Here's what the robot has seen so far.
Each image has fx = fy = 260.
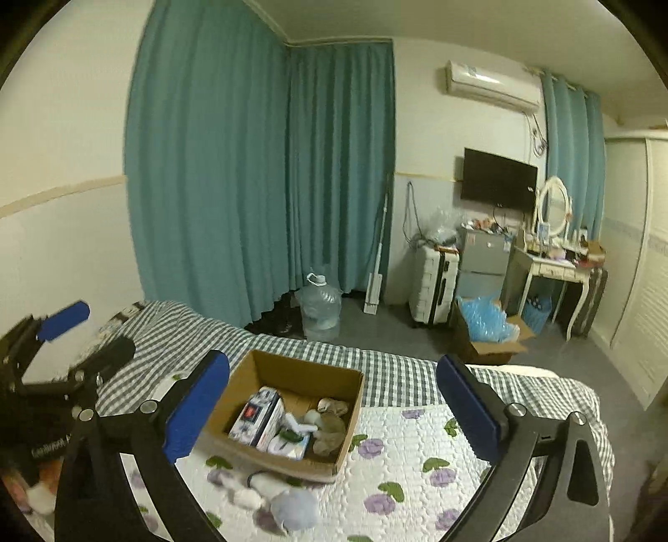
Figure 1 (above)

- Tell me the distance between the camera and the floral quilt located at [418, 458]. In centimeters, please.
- Its depth is about 34.5 cm.
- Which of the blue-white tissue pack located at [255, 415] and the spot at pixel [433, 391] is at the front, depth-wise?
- Should be the blue-white tissue pack located at [255, 415].
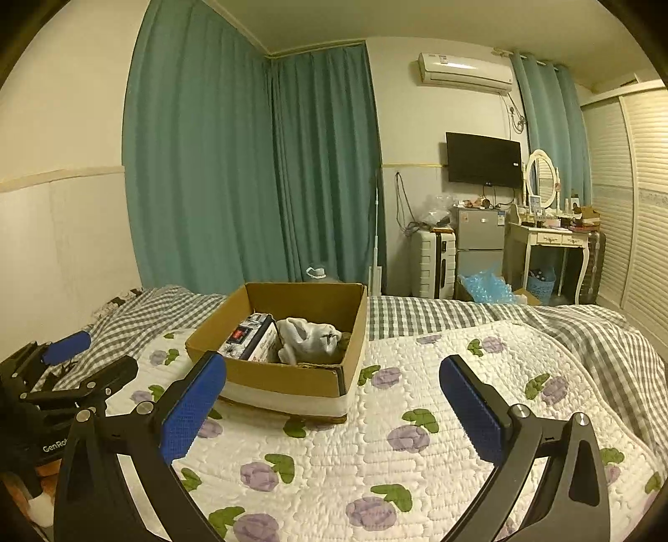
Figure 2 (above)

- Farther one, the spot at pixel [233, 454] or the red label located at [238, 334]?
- The red label located at [238, 334], by depth.
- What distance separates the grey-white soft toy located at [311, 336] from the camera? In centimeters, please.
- I'd say 32.2 cm.
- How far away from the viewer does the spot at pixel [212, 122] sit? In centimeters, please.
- About 116.3 cm from the camera.
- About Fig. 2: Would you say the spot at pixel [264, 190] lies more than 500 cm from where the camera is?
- No.
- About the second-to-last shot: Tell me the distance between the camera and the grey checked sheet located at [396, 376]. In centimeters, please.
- It's 53.1 cm away.
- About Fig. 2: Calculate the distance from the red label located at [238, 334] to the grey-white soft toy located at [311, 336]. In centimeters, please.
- The distance is about 10.2 cm.
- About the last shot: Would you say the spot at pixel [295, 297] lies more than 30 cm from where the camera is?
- Yes.
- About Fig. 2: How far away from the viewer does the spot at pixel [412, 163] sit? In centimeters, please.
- Approximately 189.7 cm.
